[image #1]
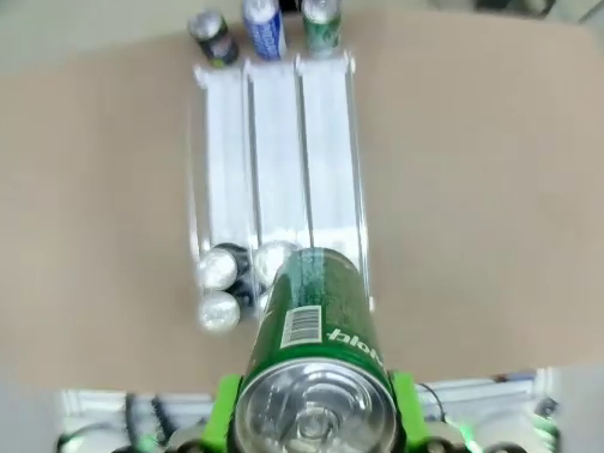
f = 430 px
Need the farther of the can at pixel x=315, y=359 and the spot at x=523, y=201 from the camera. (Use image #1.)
the spot at x=523, y=201
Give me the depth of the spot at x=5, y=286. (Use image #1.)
68.1 cm
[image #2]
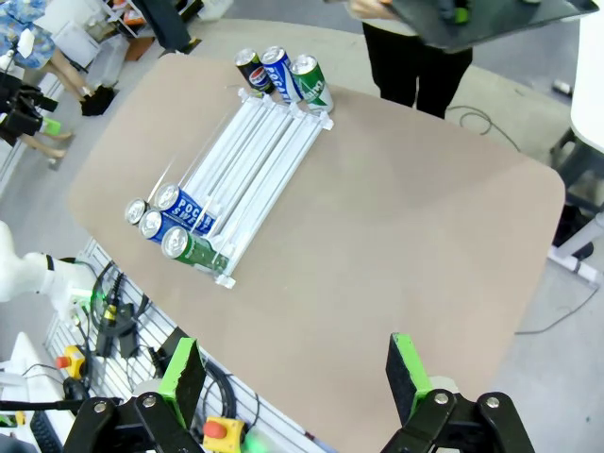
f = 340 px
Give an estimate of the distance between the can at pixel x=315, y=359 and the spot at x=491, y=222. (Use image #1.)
58.6 cm
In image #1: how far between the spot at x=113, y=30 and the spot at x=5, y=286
134.9 cm
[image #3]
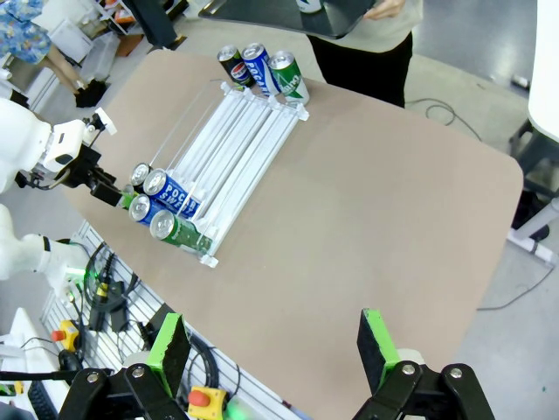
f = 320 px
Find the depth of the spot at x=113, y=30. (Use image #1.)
161.4 cm
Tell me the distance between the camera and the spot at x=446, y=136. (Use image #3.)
55.0 cm
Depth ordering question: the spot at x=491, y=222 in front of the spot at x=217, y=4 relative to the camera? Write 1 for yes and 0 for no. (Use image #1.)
1
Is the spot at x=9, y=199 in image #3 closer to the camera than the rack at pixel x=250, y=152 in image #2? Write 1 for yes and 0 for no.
0
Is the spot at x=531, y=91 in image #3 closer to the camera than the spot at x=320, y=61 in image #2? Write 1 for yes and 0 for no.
1
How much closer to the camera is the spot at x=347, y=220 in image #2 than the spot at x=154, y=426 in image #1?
19.6 cm
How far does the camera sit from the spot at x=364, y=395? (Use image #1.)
10.9 cm
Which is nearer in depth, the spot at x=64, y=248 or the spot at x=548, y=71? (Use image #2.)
the spot at x=548, y=71
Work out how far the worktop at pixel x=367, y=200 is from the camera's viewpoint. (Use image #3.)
56.4 cm
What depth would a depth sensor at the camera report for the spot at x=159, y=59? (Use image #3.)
93.5 cm
